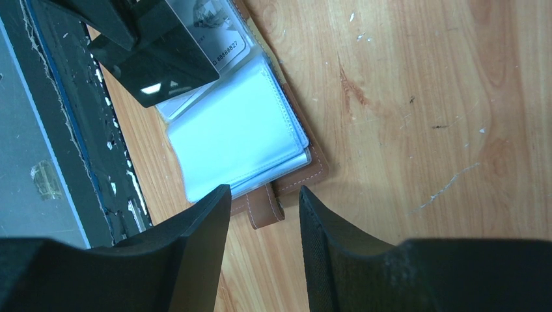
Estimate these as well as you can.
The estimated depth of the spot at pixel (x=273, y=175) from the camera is 163 mm.
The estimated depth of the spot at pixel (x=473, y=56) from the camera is 123 mm.
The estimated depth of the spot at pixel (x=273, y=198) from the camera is 169 mm.
